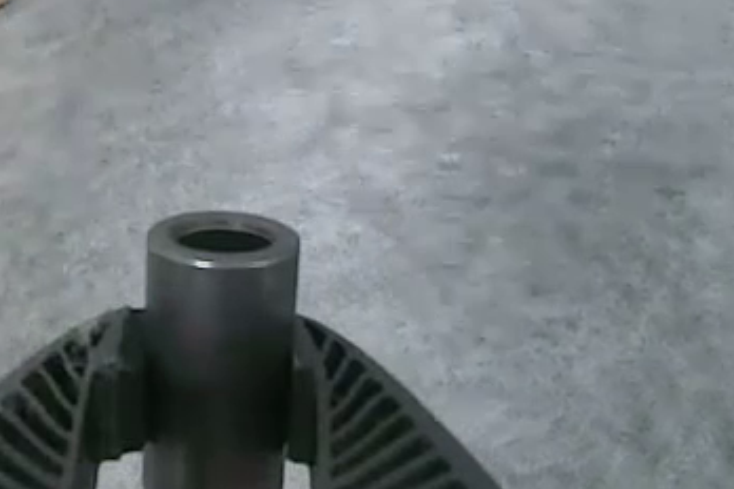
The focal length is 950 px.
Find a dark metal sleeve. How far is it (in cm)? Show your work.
Location: (218, 323)
Opposite edges: (147, 364), (289, 372)
Span in the image = √((289 - 147)² + (372 - 364)²) = 142 px
Real span ≈ 1.9 cm
Distance = focal length · real span / span in the image = 950 · 1.9 / 142 = 12.7 cm
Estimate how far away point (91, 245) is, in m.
0.31
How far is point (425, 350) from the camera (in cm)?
27.5
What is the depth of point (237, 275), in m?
0.12
